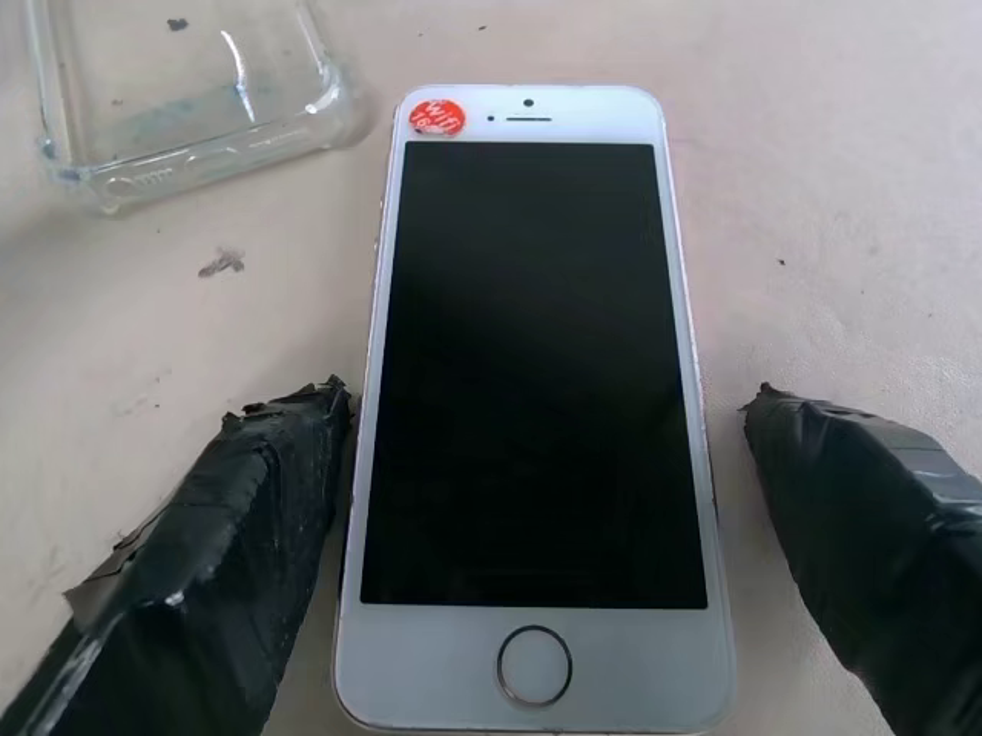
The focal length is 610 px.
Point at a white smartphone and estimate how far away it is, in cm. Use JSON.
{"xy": [528, 397], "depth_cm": 9.2}
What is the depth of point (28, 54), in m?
0.135
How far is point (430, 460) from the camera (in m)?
0.087
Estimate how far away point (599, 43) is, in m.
0.133
